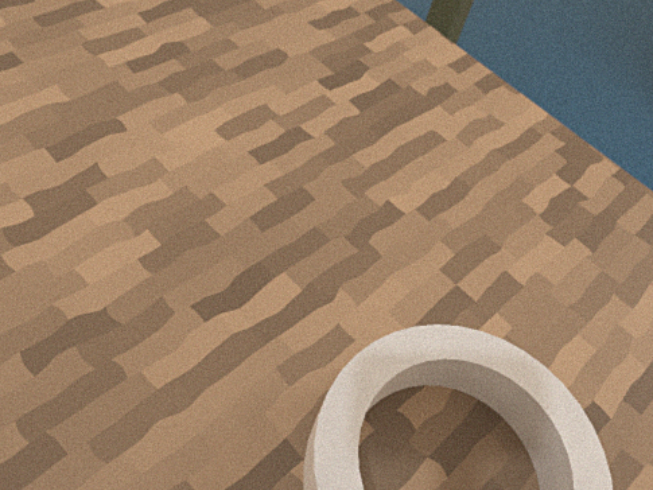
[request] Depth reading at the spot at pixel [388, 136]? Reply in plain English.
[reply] Approximately 12.6 inches.
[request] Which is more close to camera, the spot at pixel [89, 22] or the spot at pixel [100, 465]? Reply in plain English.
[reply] The spot at pixel [100, 465] is the nearer one.
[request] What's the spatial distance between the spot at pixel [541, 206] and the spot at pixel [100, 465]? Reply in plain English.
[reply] Somewhere around 9.4 inches.
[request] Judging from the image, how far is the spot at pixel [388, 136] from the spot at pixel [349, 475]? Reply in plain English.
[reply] 7.5 inches
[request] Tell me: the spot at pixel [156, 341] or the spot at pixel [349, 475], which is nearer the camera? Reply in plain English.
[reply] The spot at pixel [349, 475] is closer.
